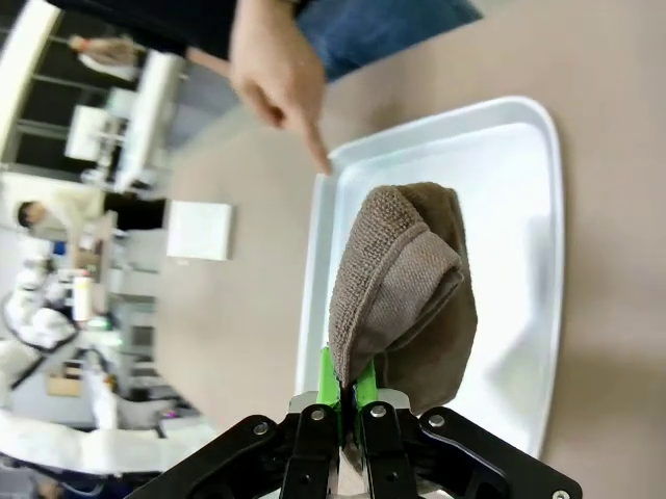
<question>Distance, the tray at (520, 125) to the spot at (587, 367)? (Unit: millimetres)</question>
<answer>Estimated: 216 mm.</answer>
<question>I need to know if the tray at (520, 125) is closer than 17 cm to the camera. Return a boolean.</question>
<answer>false</answer>
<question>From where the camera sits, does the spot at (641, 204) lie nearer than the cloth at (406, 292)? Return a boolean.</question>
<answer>false</answer>
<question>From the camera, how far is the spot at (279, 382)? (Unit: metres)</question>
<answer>About 0.536 m.</answer>
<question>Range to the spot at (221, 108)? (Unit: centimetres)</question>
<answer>About 286.3 cm.</answer>
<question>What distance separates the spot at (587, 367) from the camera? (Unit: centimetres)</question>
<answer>Roughly 24.3 cm.</answer>
